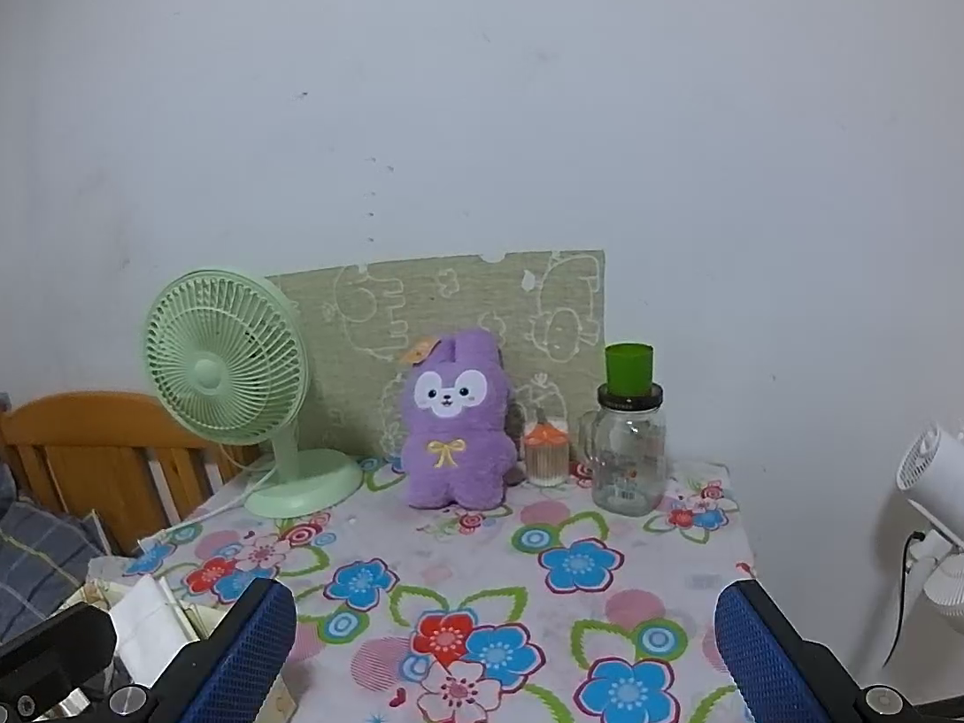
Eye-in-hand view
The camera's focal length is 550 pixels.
Question: Tap the green lid on its side farthest from the white fan at (958, 564). Does it scoot left or right as the camera sees it?
Answer: right

Question: A vertical partition drawn in the image halfway between the white fan at (958, 564) and the purple plush toy splits the picture in two. Which part holds the purple plush toy: right or left?
Answer: left

Question: Which of the purple plush toy or the green lid would come nearer the other if slid rightward in the camera's view?
Answer: the purple plush toy

Question: Which of the green fan at (225, 352) or the white fan at (958, 564) survives longer if the picture is cropped downward from its top?
Answer: the white fan

Question: Suppose the image is mirrored top-to-bottom; is the white fan at (958, 564) then positioned higher in it than the green fan at (225, 352)?
Answer: yes

Question: Starting from the centre of the picture, which direction leads toward the green fan at (225, 352), left or right?
Answer: left

